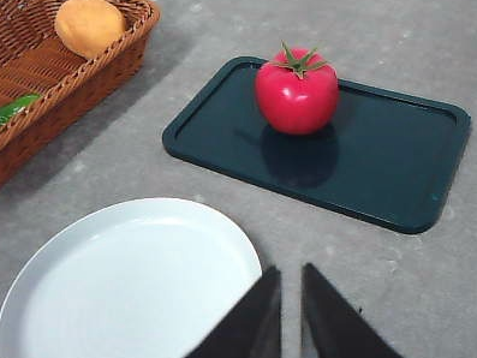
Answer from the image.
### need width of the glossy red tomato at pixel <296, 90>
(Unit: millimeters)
78 mm

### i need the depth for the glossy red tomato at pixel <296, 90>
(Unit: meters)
0.472 m

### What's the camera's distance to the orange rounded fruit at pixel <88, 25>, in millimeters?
560 mm

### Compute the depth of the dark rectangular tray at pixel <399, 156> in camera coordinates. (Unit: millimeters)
491 mm

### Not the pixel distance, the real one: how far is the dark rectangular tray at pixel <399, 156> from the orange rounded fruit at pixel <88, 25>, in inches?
13.5 in

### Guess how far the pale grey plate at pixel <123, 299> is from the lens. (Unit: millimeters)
400 mm

